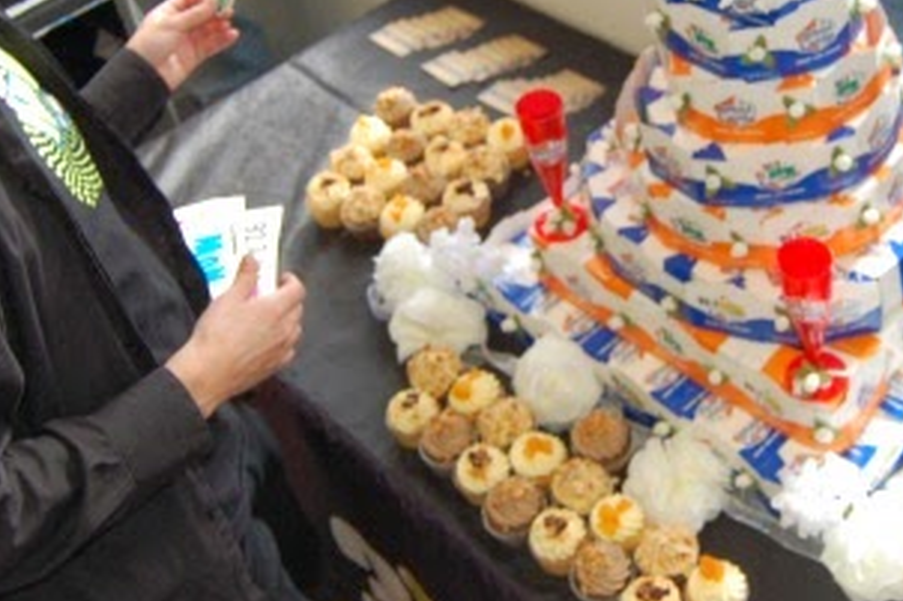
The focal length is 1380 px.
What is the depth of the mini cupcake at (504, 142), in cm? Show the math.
Opposite edges: (508, 115), (509, 167)
Actual size ≈ 7.8 cm
Size in the image = √((509 - 508)² + (167 - 115)²) = 52 px
Depth = focal length × actual size / size in the image = 1380 × 7.8 / 52 = 207.0 cm
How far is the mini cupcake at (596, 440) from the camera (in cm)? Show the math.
Opposite edges: (609, 407), (609, 471)
Actual size ≈ 7.6 cm
Size in the image = 471 - 407 = 64 px
Depth = focal length × actual size / size in the image = 1380 × 7.6 / 64 = 163.9 cm
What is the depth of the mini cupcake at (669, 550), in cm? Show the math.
Opposite edges: (631, 553), (699, 553)
Actual size ≈ 7.3 cm
Size in the image = 699 - 631 = 68 px
Depth = focal length × actual size / size in the image = 1380 × 7.3 / 68 = 148.1 cm
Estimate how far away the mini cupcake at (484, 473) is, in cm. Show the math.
Opposite edges: (457, 489), (501, 450)
Actual size ≈ 6.9 cm
Size in the image = √((501 - 457)² + (489 - 450)²) = 59 px
Depth = focal length × actual size / size in the image = 1380 × 6.9 / 59 = 161.4 cm
